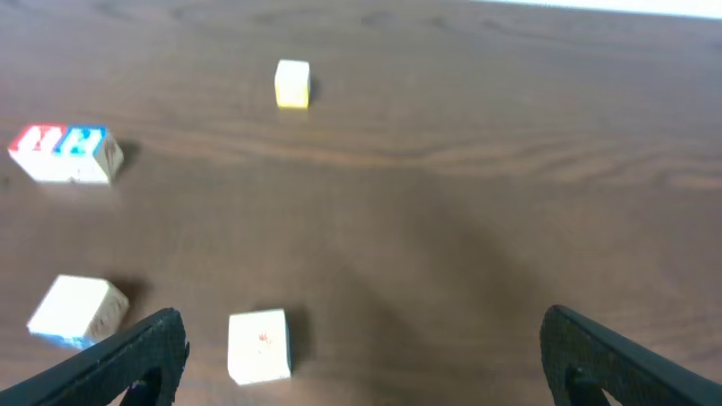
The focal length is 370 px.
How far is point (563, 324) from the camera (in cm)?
8.4
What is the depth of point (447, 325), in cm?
23.6
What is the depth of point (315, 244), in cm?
26.6
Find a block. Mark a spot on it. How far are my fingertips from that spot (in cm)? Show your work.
Where the fingertips would meet: at (356, 335), depth: about 9.5 cm
Block: at (81, 310), depth: about 19.7 cm
Forward = object depth - fingertip depth = 19.7 - 9.5 = 10.2 cm
Right of the fingertips: about -15.0 cm
Down from the fingertips: about 2.5 cm
Distance = sqrt(forward^2 + right^2 + down^2) = sqrt(10.2^2 + (-15.0)^2 + 2.5^2) = 18.3 cm
